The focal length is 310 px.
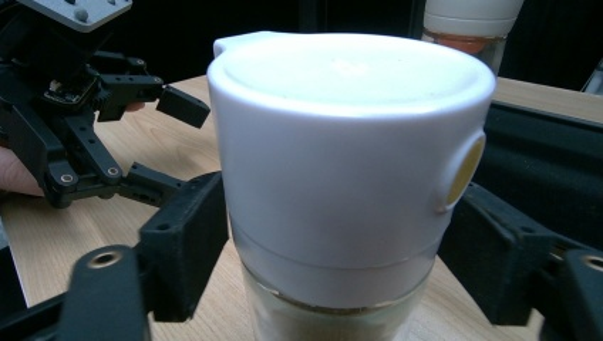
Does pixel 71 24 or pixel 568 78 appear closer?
pixel 71 24

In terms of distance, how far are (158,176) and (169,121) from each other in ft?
0.638

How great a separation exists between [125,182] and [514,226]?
18.8 centimetres

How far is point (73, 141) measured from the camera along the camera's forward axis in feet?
0.571

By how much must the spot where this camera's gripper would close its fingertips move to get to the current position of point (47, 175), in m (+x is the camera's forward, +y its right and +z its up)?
(0.045, -0.138, 0.004)

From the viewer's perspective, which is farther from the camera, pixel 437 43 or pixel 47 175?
pixel 437 43

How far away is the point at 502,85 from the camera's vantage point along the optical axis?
0.445m

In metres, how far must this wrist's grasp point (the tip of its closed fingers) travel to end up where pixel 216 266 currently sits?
0.105

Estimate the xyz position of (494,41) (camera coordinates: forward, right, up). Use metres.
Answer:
(0.194, 0.123, 0.082)

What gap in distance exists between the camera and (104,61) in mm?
222

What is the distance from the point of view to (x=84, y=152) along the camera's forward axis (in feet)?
0.564

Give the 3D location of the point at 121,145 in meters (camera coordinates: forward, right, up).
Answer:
(0.310, -0.181, 0.025)

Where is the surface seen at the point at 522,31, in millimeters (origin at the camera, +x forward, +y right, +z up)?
(1637, 1184, 740)

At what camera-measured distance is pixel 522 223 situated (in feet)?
0.220

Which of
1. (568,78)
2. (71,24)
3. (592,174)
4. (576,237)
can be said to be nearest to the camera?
(71,24)

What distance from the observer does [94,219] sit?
8.52 inches

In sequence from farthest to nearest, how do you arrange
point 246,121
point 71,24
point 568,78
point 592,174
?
point 568,78, point 592,174, point 71,24, point 246,121

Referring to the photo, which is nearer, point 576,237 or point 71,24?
point 71,24

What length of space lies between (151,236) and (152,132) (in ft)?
0.992

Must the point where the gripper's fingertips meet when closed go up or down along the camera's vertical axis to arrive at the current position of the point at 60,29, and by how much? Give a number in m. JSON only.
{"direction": "up", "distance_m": 0.079}

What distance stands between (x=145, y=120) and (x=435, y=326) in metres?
0.353

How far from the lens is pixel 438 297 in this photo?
0.536 feet

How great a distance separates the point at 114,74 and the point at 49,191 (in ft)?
0.359

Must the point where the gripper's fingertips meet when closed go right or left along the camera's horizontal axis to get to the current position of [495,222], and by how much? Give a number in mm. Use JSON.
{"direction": "right", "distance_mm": 35}

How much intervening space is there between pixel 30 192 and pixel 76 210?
0.030 meters

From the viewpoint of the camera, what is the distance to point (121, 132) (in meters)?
0.332

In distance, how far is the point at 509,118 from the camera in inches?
12.68
